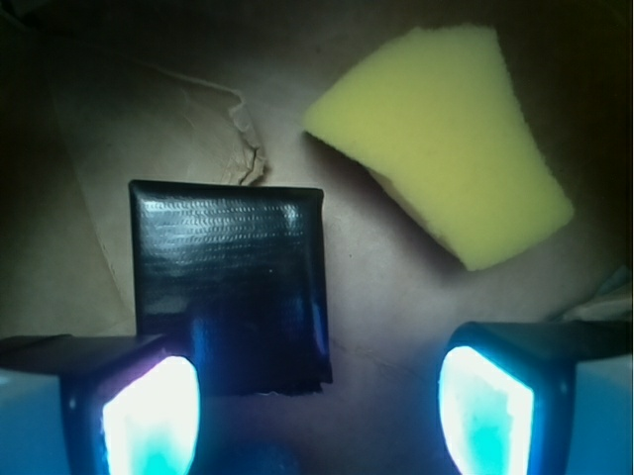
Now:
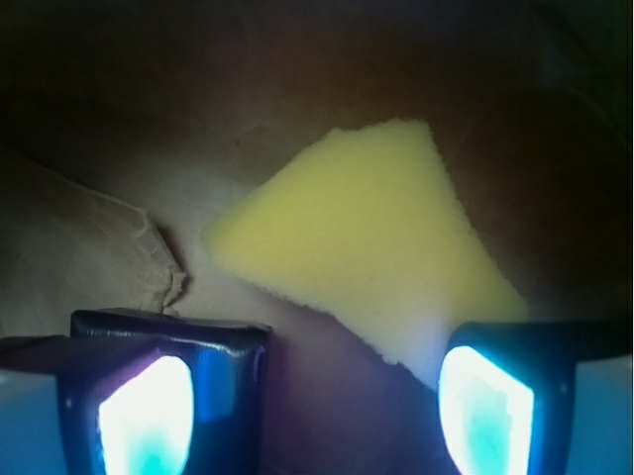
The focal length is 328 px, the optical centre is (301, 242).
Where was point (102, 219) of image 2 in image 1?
[190, 115]
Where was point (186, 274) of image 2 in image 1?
[267, 162]
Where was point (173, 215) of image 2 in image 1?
[255, 114]
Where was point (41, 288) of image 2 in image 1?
[129, 174]
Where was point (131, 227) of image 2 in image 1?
[217, 122]
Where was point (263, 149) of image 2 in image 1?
[340, 58]
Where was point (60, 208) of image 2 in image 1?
[152, 104]
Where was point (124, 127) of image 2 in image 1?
[214, 35]
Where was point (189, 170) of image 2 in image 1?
[272, 75]
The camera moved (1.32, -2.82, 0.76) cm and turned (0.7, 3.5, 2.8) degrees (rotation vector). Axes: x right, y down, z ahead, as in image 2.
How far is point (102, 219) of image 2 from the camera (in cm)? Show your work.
In image 1: (190, 115)
Lens distortion: small
Without the rotation = (190, 115) rotated by (-0.7, -3.5, -2.8) degrees = (162, 123)
Disparity in y = 123 − 219 = -96 px
Pixels from centre = 123 − 242 = -119 px
Depth = (focal length × move down − pixels from centre × move ahead) / disparity = (328 × (-2.82) − (-119) × 0.76) / (-96) = (-924.96 − (-90.44)) / (-96) = -834.52 / (-96) = 8.7 cm
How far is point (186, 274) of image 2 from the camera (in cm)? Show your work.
In image 1: (267, 162)
Lens distortion: small
Without the rotation = (267, 162) rotated by (-0.7, -3.5, -2.8) degrees = (243, 168)
Disparity in y = 168 − 274 = -106 px
Pixels from centre = 168 − 242 = -74 px
Depth = (focal length × move down − pixels from centre × move ahead) / disparity = (328 × (-2.82) − (-74) × 0.76) / (-106) = (-924.96 − (-56.24)) / (-106) = -868.72 / (-106) = 8.2 cm
